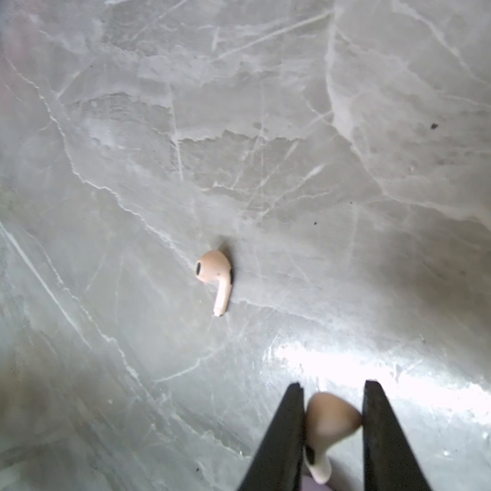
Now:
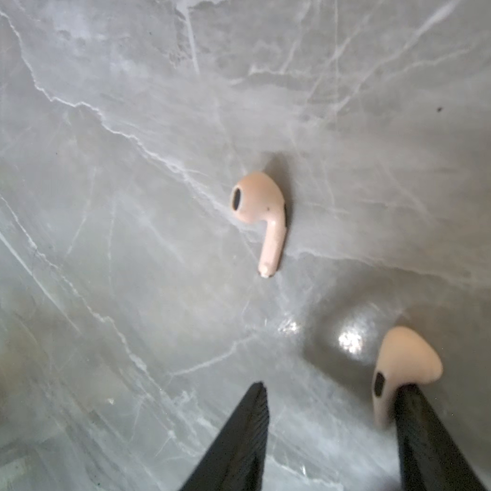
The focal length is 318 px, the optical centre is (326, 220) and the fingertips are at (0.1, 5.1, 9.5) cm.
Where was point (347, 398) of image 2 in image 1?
[266, 398]
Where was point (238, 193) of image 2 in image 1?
[199, 265]
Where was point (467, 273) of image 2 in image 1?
[331, 320]
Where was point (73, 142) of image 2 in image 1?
[97, 212]
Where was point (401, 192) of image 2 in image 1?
[296, 268]
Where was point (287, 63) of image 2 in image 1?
[235, 183]
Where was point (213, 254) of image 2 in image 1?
[186, 297]
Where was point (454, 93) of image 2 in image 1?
[322, 215]
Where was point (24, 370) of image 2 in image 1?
[44, 377]
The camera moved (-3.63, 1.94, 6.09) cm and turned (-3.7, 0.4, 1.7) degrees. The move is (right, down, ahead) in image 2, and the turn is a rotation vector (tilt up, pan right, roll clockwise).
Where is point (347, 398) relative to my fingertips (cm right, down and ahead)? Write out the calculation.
Same point in image 1: (266, 398)
Lens distortion: small
With the camera's turn undone = (266, 398) rotated by (3.7, -0.4, -1.7) degrees = (271, 374)
Parallax in x = 271 - 347 = -76 px
Pixels from centre = 271 - 326 = -55 px
Depth = (focal length * move right - pixels from centre * move ahead) / parallax = (318 * (-3.63) - (-55) * 6.09) / (-76) = (-1154.34 - (-334.95)) / (-76) = -819.39 / (-76) = 10.8 cm
Right of the camera ~ 0.7 cm
Down from the camera ~ 5.7 cm
Offset = (right, down, depth) - fingertips = (0.7, 5.7, 10.8) - (0.1, 5.1, 9.5) = (0.6, 0.6, 1.3) cm
Between the fingers? maybe
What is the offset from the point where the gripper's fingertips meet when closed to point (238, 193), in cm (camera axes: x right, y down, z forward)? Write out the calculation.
Same point in image 1: (199, 265)
Lens distortion: small, but non-square pixels can throw off triangulation
Depth by eye ~ 9.4 cm
Right of the camera = (x - centre x) * depth / focal length = (238 - 326) * 9.4 / 318 = -2.6 cm
Down from the camera = (y - centre y) * depth / focal length = (193 - 220) * 9.4 / 318 = -0.8 cm
Offset = (right, down, depth) - fingertips = (-2.6, -0.8, 9.4) - (0.1, 5.1, 9.5) = (-2.7, -5.9, -0.1) cm
Between the fingers? no
